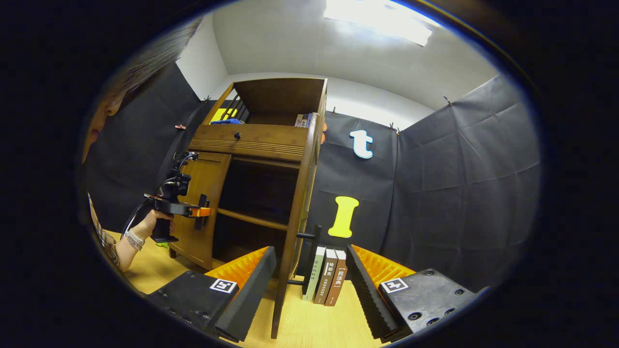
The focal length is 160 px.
Q: Looking at this photo, what's the depth of pixel (346, 206) in cm? Tell me briefly.
A: Roughly 100.8 centimeters.
Q: Please tell me the depth of pixel (339, 167) as seen from the camera. (Unit: cm) Tell me briefly.
A: Close to 107.7 centimeters.
Q: How far off is pixel (281, 62) from whoever took this picture in cm? Tell me briefly.
A: 171.8 centimeters, roughly.
Q: Compare the depth of pixel (280, 129) and pixel (283, 76); which is closer to the camera? Tell me briefly.
A: Pixel (280, 129), by the look of it.
Q: What's the depth to pixel (299, 164) in cm? Tell me briefly.
A: Roughly 51.4 centimeters.
